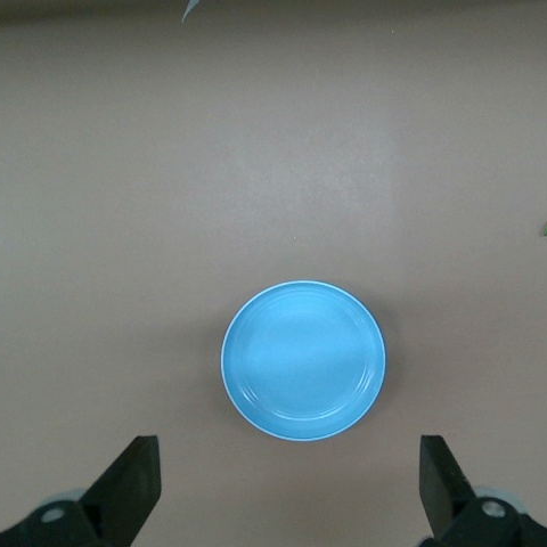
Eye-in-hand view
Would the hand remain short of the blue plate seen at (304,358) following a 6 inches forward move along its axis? yes
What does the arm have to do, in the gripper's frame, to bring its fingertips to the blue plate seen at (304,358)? left 0.3 inches; down 2.8 inches; forward 15.0 inches
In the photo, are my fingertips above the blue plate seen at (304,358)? no
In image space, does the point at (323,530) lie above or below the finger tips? below
